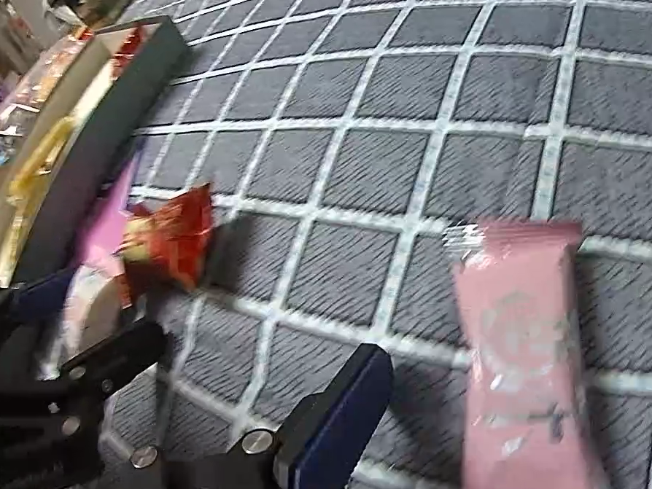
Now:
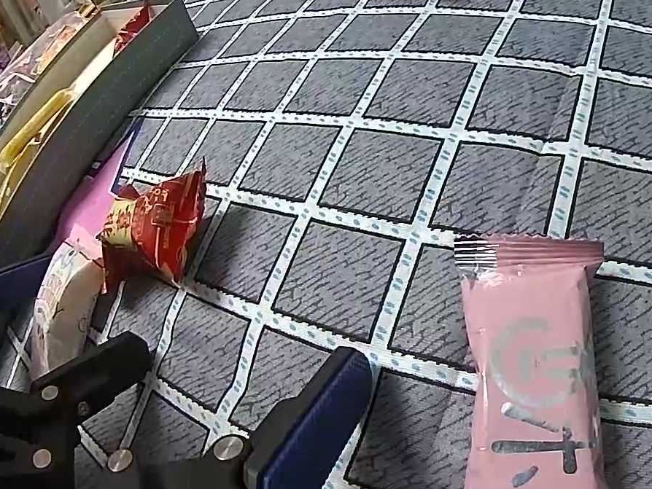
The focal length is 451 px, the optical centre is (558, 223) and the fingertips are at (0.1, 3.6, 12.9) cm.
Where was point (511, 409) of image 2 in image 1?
[501, 383]
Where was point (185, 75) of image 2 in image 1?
[183, 90]
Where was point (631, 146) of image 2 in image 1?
[611, 123]
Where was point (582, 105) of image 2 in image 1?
[561, 86]
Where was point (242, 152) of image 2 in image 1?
[245, 161]
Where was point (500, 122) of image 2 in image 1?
[484, 110]
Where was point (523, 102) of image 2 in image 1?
[505, 88]
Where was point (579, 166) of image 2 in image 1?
[561, 147]
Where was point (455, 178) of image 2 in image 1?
[444, 168]
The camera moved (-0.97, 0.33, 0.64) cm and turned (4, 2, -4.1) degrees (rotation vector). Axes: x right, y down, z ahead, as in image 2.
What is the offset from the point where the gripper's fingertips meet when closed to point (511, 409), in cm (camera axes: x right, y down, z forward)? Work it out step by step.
Match in image 1: (501, 383)
Lens distortion: small
Without the rotation = (501, 383) rotated by (-4, -2, 4.1) degrees = (470, 415)
Disparity in x = 470 − 511 = -41 px
Pixels from centre = 470 − 558 = -88 px
Depth = (focal length × move right − pixels from centre × move ahead) ÷ disparity = (451 × (-0.97) − (-88) × 0.64) ÷ (-41) = (-437.47 − (-56.32)) ÷ (-41) = -381.15 ÷ (-41) = 9.3 cm
Right of the camera ≈ -1.0 cm
Down from the camera ≈ 4.1 cm
From the fingertips = (right, down, depth) − fingertips = (-1.0, 4.1, 9.3) − (0.1, 3.6, 12.9) = (-1.1, 0.5, -3.6) cm
Between the fingers? maybe
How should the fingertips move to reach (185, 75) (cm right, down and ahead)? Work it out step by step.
Match in image 1: (183, 90)
Lens distortion: too large to triangulate
Depth ≈ 18.4 cm
Right of the camera ≈ -21.7 cm
Down from the camera ≈ -8.6 cm
From the fingertips = (right, down, depth) − fingertips = (-21.7, -8.6, 18.4) − (0.1, 3.6, 12.9) = (-21.8, -12.2, 5.5) cm
Between the fingers? no
